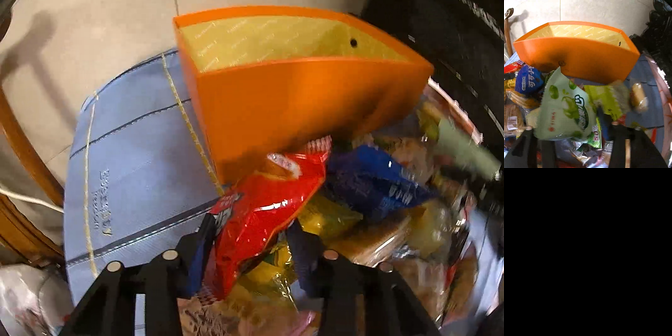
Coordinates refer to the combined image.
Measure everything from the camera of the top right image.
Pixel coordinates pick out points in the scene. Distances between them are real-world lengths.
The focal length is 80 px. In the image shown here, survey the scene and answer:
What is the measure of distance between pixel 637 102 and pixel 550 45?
23.1 centimetres

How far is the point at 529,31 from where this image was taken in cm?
17.1

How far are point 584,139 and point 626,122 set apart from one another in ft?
0.405

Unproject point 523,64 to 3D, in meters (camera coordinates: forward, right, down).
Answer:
(0.203, -0.220, -0.072)

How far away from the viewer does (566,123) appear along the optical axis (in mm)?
86

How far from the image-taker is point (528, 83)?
0.409 feet

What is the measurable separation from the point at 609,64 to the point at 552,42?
131mm

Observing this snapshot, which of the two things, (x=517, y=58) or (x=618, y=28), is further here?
(x=618, y=28)

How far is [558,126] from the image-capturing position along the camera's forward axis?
75 millimetres

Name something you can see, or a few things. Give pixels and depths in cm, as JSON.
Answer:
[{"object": "pale green packet", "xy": [564, 107], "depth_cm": 9.7}]

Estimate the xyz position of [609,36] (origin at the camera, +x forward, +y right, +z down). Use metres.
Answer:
(0.289, 0.095, -0.203)

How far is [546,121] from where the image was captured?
2.74 inches

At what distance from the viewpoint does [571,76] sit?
224 mm

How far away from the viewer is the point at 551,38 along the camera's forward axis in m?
0.128

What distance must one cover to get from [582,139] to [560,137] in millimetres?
39

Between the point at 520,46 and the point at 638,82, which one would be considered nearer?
the point at 520,46

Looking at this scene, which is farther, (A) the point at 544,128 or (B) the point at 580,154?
(B) the point at 580,154

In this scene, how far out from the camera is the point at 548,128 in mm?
66
